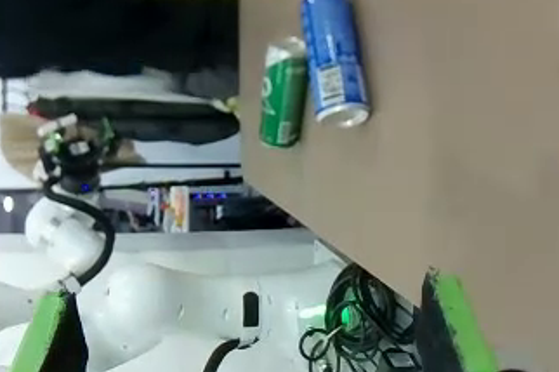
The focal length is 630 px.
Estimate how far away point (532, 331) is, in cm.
33.8
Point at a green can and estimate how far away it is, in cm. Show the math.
Location: (287, 70)
Edge pixels: (281, 147), (287, 39)
Size in the image = sqrt((287 - 281)^2 + (147 - 39)^2) = 108 px
Actual size: about 14.1 cm
Distance from the camera = focal length * actual size / size in the image = 630 * 14.1 / 108 = 82.2 cm
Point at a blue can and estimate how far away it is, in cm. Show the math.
Location: (337, 82)
Edge pixels: (308, 63), (358, 55)
Size in the image = sqrt((358 - 308)^2 + (63 - 55)^2) = 51 px
Actual size: about 5.0 cm
Distance from the camera = focal length * actual size / size in the image = 630 * 5.0 / 51 = 61.8 cm
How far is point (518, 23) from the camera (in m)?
0.362
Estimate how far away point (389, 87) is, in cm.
55.4
